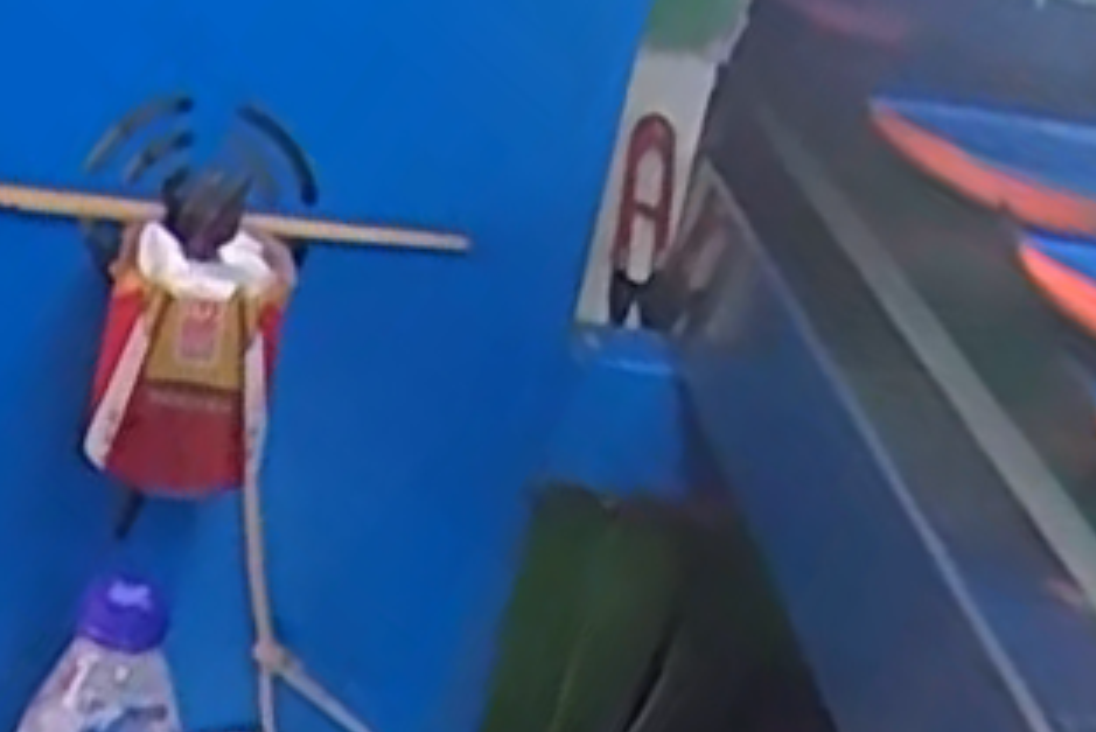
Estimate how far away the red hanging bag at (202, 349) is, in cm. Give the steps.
Edge pixels: (202, 173), (128, 525)
True size: about 13.3 cm
Apparent size = sqrt((202 - 128)^2 + (525 - 173)^2) = 360 px
Focal length: about 2060 px
Distance = focal length * true size / apparent size = 2060 * 13.3 / 360 = 76.1 cm
